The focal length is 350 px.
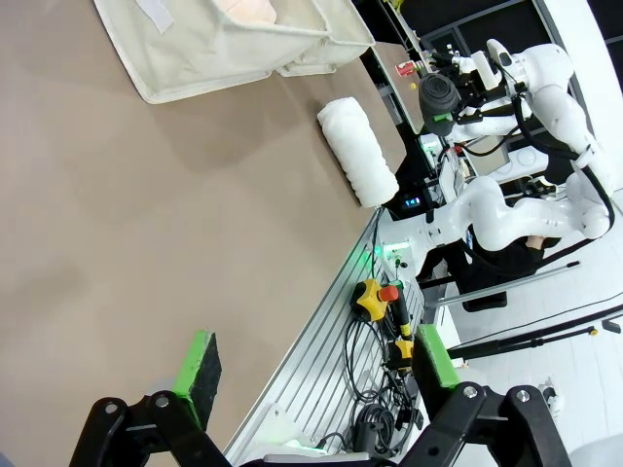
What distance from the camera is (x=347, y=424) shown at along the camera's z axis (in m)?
0.688

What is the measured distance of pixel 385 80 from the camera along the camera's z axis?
182.8 centimetres

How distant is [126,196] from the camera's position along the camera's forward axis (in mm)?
289

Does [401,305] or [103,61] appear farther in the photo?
[401,305]

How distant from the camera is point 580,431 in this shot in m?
1.485

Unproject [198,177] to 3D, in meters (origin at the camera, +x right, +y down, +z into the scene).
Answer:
(-0.123, -0.067, 0.368)

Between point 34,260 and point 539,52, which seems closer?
point 34,260

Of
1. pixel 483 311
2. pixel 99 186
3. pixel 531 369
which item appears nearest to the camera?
pixel 99 186

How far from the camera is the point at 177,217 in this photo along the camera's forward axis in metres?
0.332

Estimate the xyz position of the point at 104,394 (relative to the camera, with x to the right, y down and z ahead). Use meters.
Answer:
(-0.158, 0.119, 0.220)

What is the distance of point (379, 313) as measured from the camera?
2.735ft

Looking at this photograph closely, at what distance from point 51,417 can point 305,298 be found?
338 mm

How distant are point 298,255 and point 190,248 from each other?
6.92 inches

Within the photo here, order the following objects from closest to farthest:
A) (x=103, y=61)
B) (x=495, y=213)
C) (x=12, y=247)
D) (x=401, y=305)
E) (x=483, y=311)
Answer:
1. (x=12, y=247)
2. (x=103, y=61)
3. (x=495, y=213)
4. (x=401, y=305)
5. (x=483, y=311)

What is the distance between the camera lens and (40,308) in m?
0.200

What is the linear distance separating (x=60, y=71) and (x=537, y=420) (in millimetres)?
409

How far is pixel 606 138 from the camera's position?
2.839 m

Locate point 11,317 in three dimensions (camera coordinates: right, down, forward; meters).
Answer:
(-0.210, 0.055, 0.179)

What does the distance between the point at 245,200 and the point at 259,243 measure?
0.054 metres

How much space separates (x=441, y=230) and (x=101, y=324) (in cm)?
91.9

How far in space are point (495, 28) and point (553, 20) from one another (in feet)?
2.613

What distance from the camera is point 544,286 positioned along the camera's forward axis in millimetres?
2639
